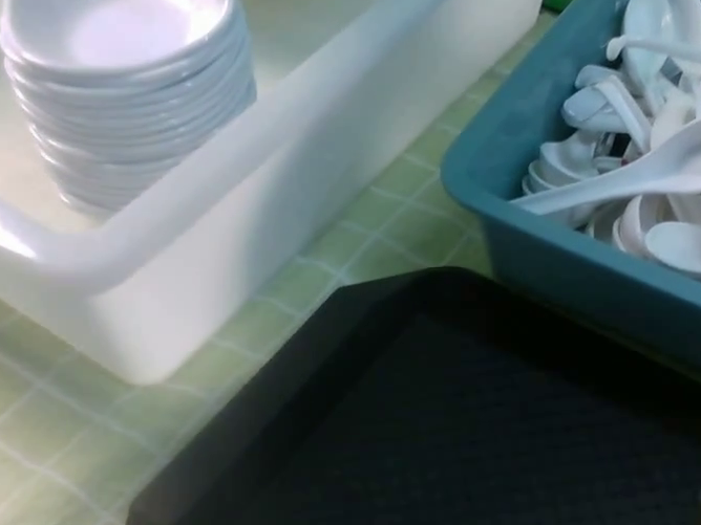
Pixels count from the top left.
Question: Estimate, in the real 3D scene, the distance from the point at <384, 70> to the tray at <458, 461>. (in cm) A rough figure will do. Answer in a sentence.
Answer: It's about 23 cm.

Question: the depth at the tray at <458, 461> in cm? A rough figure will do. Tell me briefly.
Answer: About 49 cm from the camera.

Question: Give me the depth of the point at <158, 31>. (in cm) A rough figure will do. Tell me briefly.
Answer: About 57 cm.

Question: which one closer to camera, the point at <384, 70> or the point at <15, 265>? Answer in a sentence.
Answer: The point at <15, 265> is the nearer one.

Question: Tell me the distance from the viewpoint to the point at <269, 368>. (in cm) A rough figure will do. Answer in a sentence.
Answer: That's 51 cm.

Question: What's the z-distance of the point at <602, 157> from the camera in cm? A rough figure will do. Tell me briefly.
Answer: Roughly 58 cm from the viewpoint.

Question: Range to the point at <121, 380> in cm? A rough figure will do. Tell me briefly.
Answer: 54 cm.

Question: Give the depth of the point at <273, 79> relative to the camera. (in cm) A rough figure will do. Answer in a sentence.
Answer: The depth is 74 cm.

